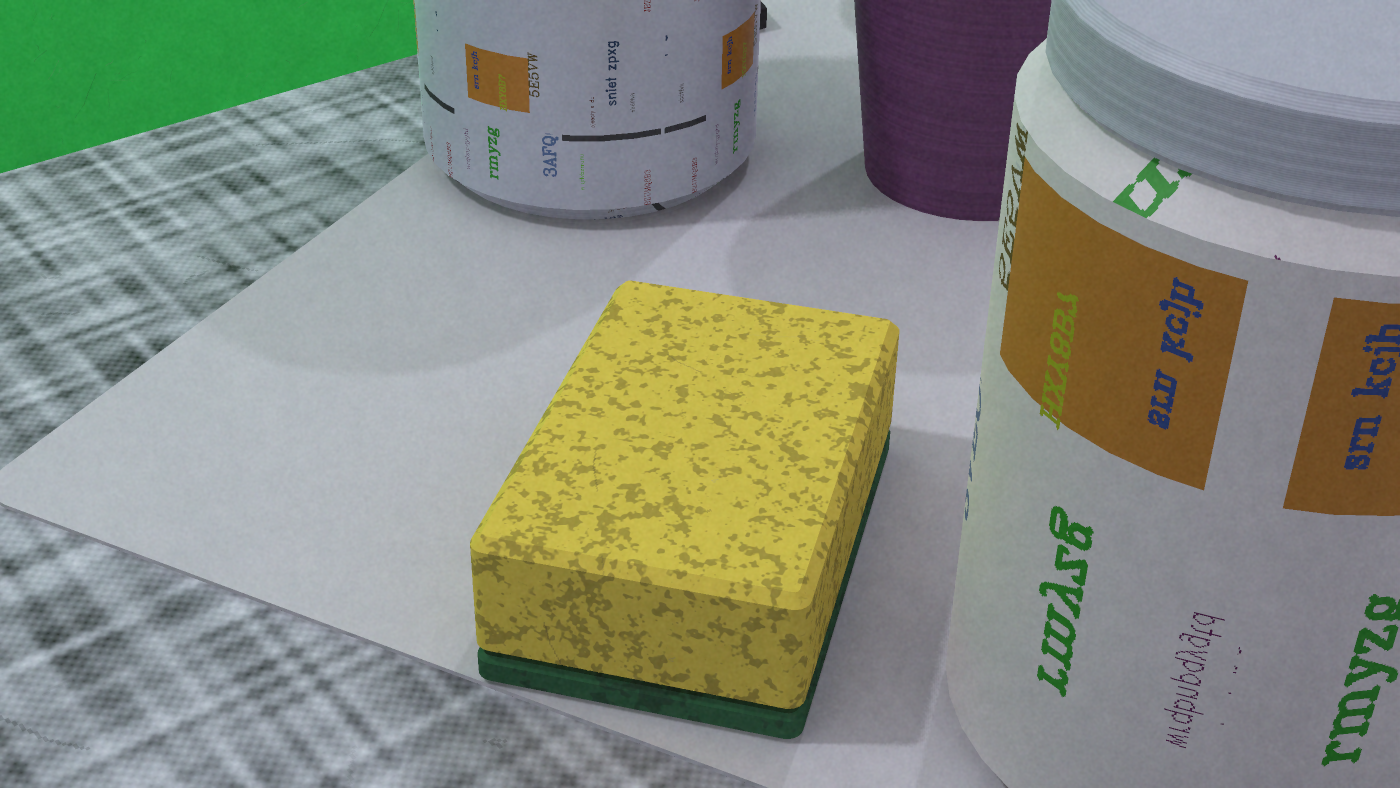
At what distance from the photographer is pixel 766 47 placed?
550 millimetres

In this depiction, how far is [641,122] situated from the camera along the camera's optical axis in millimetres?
445

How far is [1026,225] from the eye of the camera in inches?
10.15

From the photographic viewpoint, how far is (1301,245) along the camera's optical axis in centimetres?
22.6

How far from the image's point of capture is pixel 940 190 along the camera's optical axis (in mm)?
462

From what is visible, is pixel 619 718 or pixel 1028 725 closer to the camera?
pixel 1028 725

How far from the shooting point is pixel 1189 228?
0.231m

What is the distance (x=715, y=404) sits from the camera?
13.49 inches

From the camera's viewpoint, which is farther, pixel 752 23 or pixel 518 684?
pixel 752 23

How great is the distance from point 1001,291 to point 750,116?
0.213 meters

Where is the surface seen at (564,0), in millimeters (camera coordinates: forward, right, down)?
(425, -31, -89)

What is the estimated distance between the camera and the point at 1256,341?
23.3 centimetres

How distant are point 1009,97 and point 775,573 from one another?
0.181m

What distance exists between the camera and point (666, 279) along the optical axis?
440mm

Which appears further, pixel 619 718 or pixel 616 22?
pixel 616 22

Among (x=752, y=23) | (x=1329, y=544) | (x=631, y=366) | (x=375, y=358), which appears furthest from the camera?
(x=752, y=23)

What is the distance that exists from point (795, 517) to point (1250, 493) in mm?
90

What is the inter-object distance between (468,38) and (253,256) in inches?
2.89

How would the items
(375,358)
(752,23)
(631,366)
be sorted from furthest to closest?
(752,23) → (375,358) → (631,366)

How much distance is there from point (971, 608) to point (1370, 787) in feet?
0.212

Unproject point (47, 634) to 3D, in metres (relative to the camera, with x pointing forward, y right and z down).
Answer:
(0.337, -0.117, 0.043)

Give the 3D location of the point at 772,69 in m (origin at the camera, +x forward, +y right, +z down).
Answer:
(0.538, 0.021, -0.093)

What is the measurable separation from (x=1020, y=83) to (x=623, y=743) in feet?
0.424
